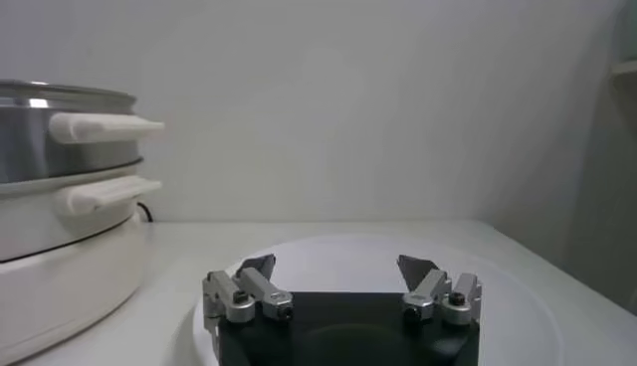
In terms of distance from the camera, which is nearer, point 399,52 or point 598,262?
point 399,52

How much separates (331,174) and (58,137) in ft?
1.45

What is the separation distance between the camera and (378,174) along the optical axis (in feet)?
2.08

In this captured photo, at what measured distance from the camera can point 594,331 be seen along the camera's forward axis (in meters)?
0.30

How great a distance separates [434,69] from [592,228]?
47.1 centimetres

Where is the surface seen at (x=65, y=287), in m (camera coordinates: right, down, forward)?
(-0.218, 0.088, 0.274)

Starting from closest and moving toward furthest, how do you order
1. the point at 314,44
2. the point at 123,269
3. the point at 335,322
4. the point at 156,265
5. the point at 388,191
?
the point at 335,322, the point at 123,269, the point at 156,265, the point at 314,44, the point at 388,191

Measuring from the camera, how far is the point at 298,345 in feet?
0.41

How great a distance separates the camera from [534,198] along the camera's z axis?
2.135ft

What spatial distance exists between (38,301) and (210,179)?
1.272ft

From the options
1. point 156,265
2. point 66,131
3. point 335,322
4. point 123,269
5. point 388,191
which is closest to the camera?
point 335,322

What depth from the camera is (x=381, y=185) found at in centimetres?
63.9

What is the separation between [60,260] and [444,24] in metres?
0.64

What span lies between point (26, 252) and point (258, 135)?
0.41 metres

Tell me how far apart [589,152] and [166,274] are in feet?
2.56

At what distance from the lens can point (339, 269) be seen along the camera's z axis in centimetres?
42.4

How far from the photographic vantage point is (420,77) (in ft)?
1.95

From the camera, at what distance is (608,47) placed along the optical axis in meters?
0.59

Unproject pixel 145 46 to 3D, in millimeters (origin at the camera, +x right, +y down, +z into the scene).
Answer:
(-320, -251, 587)

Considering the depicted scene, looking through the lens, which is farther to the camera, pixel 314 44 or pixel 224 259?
pixel 314 44

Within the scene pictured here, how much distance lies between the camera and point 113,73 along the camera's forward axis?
597 millimetres

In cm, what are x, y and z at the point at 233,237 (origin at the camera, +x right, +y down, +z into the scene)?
(-15.4, 9.1, 56.4)

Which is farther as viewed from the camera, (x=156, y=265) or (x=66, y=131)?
(x=156, y=265)
